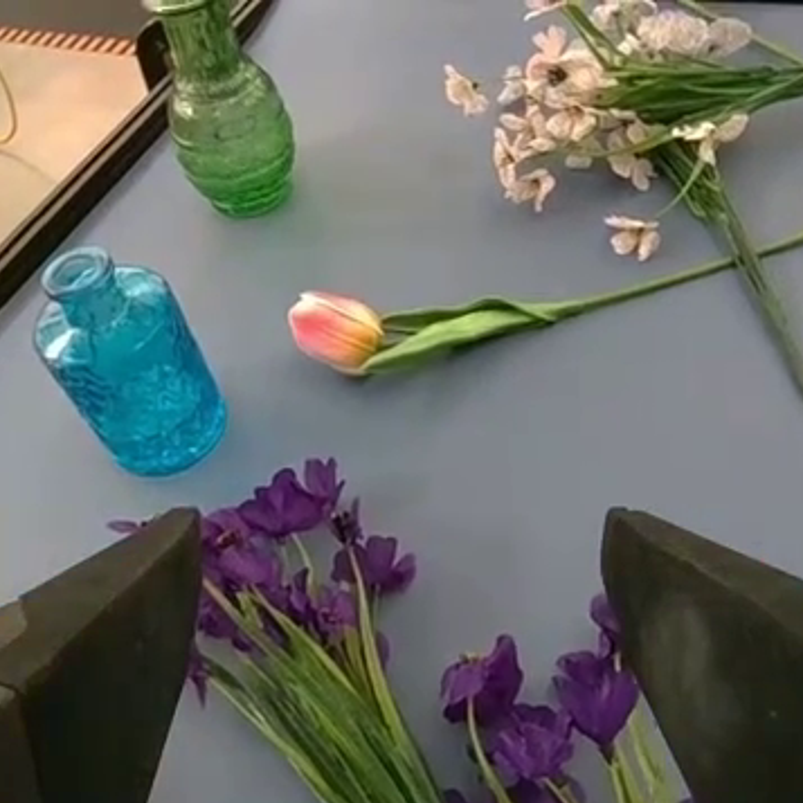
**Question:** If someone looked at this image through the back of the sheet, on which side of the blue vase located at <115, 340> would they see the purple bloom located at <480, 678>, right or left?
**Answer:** Left

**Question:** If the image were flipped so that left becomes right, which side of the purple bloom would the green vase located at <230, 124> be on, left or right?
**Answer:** Right

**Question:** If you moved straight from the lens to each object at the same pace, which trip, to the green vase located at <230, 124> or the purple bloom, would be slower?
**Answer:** The green vase

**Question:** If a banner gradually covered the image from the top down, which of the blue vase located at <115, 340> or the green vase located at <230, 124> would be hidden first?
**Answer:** The green vase

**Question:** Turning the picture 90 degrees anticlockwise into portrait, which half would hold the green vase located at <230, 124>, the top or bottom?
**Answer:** Bottom

